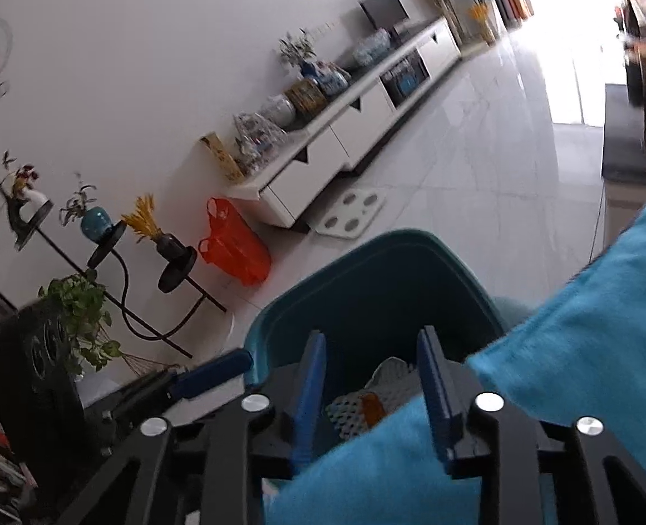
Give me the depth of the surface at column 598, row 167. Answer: ~90.3 cm
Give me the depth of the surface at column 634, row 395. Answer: ~7.5 cm
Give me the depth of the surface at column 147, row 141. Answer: ~128.9 cm
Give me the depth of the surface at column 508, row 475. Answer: ~5.1 cm
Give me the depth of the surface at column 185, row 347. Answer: ~147.3 cm
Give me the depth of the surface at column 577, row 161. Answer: ~97.4 cm
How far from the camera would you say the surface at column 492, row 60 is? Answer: ~189.0 cm
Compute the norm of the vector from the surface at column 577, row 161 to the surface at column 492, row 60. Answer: ~141.6 cm
